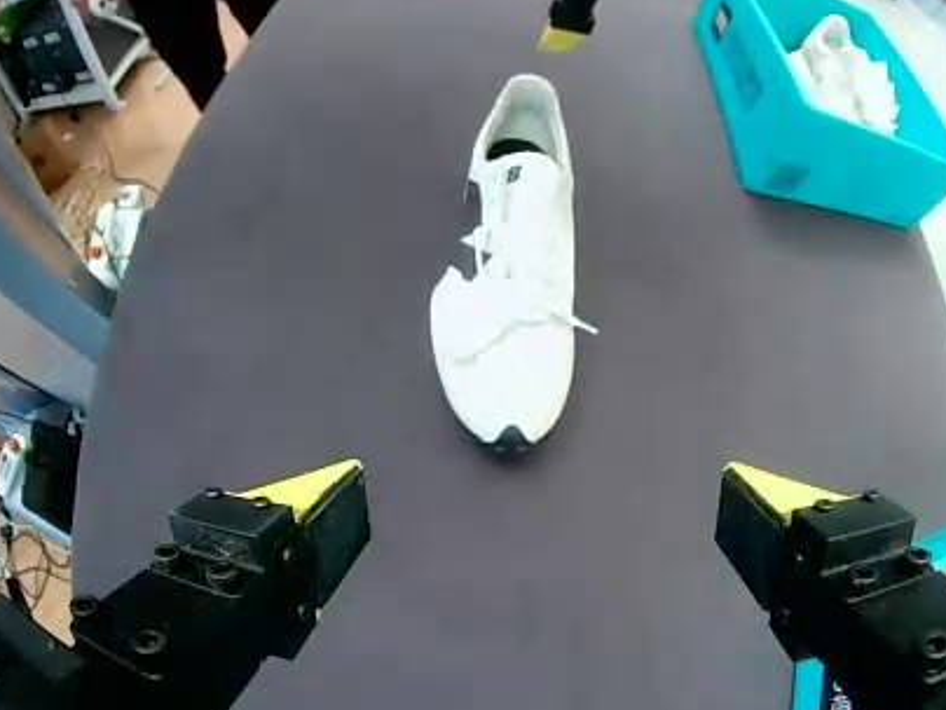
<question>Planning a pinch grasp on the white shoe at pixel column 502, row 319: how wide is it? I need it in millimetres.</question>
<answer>105 mm, roughly.</answer>
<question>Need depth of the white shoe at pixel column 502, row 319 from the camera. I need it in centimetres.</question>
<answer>Its depth is about 33.0 cm.</answer>
